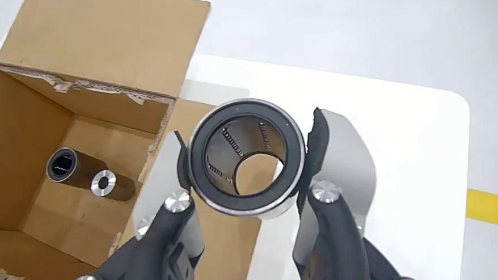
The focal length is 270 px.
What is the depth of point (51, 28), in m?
0.343
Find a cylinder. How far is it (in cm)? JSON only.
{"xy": [71, 168], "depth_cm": 36.8}
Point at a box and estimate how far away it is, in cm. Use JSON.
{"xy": [89, 70], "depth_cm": 31.2}
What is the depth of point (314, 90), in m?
0.443
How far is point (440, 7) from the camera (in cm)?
122.3
